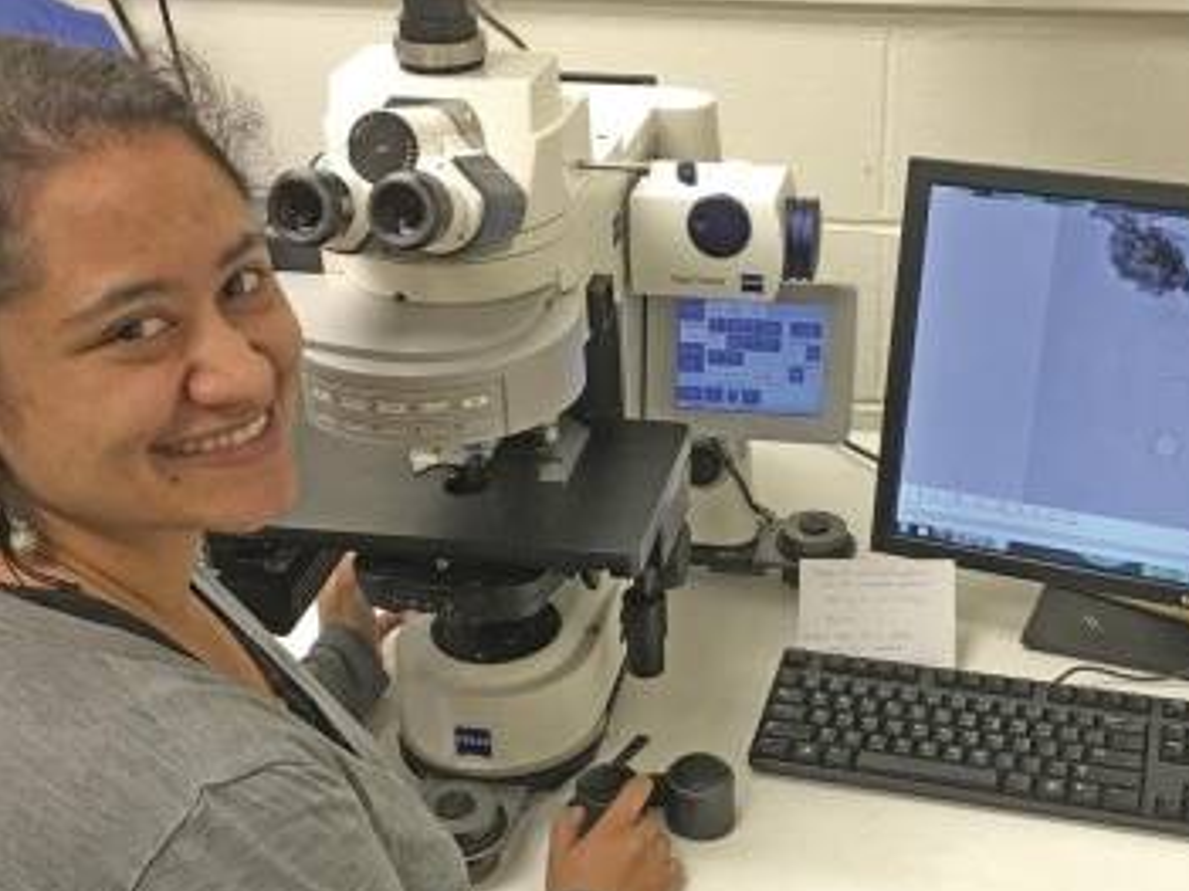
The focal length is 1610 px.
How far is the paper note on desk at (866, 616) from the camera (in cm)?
140.3
